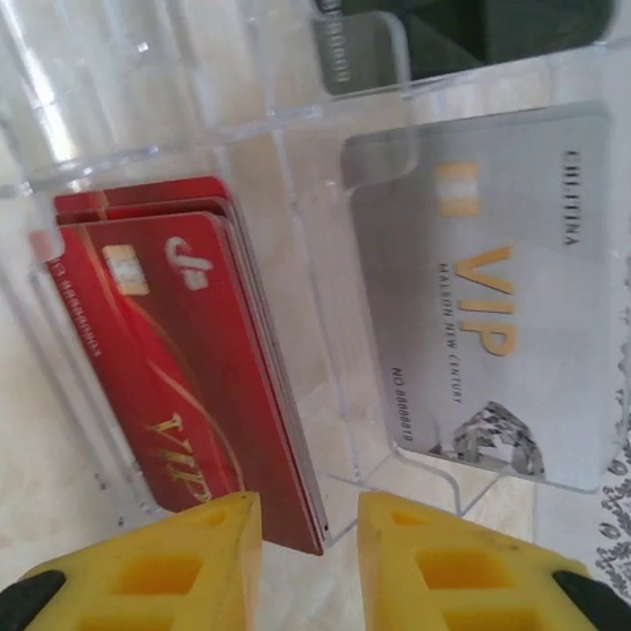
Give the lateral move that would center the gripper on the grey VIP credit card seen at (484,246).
36 mm right.

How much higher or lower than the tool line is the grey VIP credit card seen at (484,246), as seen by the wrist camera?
40 mm up.

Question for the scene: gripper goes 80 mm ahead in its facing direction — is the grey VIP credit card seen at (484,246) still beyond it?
No.

